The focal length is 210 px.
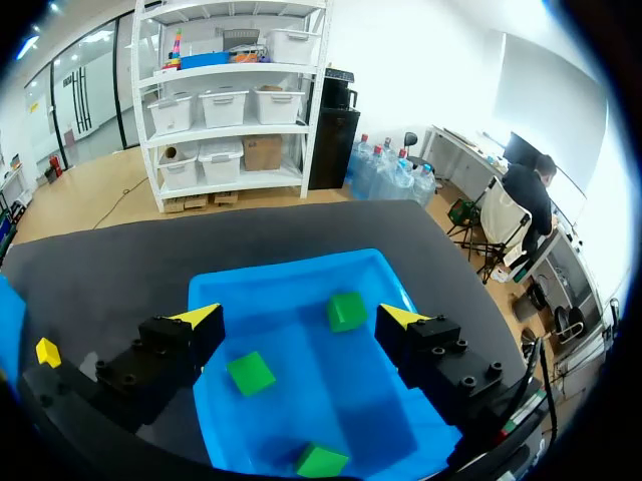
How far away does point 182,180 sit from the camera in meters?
1.230

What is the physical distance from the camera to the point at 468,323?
213mm

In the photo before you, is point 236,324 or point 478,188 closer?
point 236,324

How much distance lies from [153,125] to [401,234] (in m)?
1.567

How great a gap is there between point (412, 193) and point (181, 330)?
155.4 centimetres

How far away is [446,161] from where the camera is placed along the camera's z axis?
2.064m

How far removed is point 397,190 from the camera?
131.3 centimetres

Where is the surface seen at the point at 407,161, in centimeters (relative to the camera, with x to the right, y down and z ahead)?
(76.6, -55.5, 143.8)

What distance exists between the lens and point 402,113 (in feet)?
5.414

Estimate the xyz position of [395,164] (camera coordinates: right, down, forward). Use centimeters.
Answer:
(62.0, -48.9, 135.7)

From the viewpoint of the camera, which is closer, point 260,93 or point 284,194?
point 260,93

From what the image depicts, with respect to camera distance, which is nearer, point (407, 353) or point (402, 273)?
point (407, 353)

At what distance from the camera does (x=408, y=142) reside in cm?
158.5

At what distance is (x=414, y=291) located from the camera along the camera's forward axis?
0.820ft

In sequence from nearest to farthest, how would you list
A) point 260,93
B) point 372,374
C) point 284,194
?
point 372,374 → point 260,93 → point 284,194

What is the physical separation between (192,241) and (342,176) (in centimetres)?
156.5

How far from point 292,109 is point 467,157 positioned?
2030mm

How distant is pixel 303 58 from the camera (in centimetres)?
93.1

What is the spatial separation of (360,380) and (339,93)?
1.656 meters

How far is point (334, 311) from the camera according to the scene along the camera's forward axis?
7.52 inches

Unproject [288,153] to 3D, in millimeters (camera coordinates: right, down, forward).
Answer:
(-164, -672, 1687)

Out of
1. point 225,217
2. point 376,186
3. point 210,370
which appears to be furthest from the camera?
point 376,186

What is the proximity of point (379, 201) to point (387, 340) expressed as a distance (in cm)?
34.3
